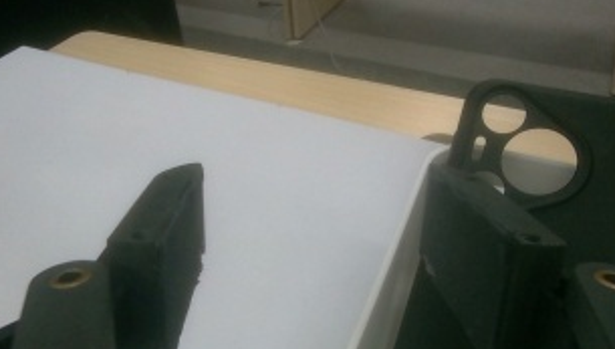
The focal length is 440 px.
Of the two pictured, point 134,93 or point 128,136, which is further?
point 134,93

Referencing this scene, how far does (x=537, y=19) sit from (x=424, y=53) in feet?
1.845

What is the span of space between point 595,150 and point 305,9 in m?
1.782

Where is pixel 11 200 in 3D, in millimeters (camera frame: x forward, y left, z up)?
(350, 250, -22)

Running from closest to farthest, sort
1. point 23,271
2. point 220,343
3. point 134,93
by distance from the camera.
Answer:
point 220,343
point 23,271
point 134,93

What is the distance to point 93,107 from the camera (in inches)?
17.35

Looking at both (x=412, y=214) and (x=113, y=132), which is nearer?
(x=412, y=214)

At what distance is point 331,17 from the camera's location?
6.631 feet

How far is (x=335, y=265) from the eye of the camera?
29.3 centimetres

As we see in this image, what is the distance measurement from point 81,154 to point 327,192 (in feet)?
0.755

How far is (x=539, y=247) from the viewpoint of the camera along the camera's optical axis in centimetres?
7.1

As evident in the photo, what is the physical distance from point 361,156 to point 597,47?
1781 mm

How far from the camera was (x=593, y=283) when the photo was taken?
0.067m

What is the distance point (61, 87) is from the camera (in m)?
0.472

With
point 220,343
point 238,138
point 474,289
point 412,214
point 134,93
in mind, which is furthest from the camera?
point 134,93

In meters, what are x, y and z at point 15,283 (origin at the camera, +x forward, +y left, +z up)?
(0.293, 0.205, -0.077)

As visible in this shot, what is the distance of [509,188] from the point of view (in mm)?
200

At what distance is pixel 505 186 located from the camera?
20.1 cm

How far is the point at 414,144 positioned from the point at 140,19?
3.990 feet

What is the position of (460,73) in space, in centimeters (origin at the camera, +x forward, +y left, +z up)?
(163.8, -55.6, 36.9)

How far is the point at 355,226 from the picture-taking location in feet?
1.032

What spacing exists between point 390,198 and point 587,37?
185.8 centimetres

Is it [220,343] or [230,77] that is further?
[230,77]
